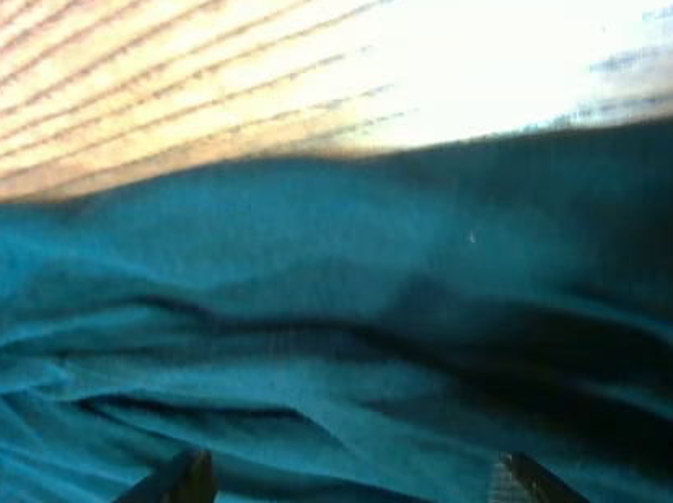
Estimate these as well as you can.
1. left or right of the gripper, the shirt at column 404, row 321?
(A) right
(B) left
A
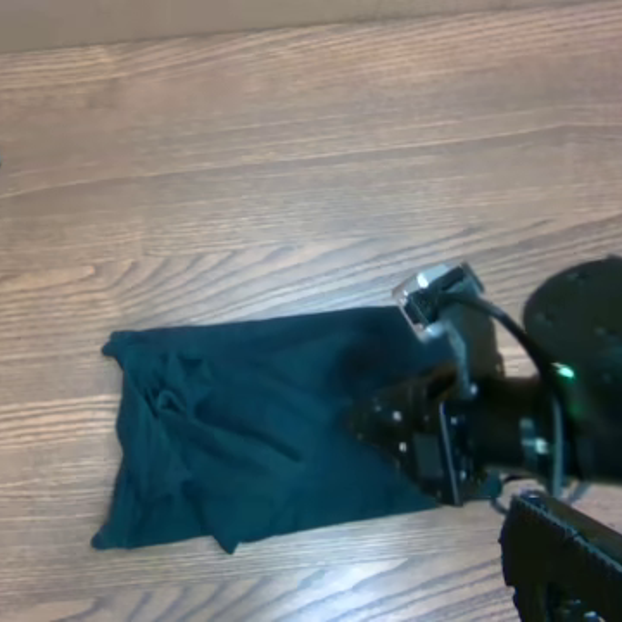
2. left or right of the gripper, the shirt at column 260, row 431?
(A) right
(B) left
A
